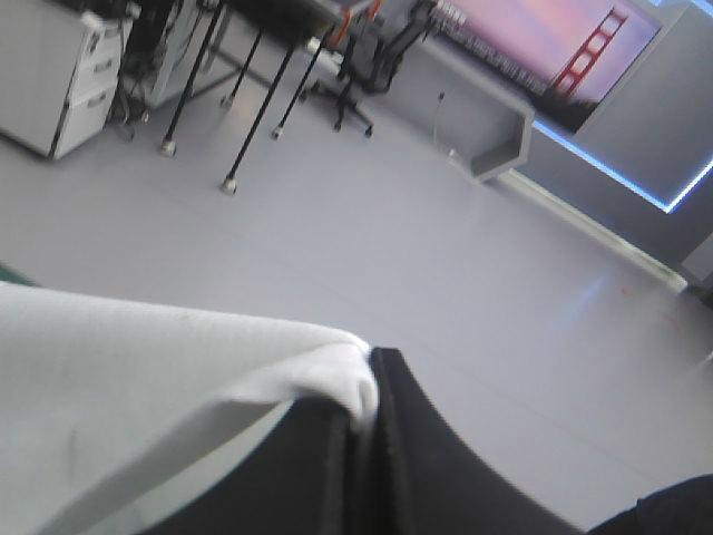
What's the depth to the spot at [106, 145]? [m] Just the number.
2.58

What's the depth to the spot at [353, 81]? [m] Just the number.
3.90

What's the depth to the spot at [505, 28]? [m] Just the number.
4.54

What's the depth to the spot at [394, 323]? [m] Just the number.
2.57

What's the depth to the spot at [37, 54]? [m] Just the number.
2.06

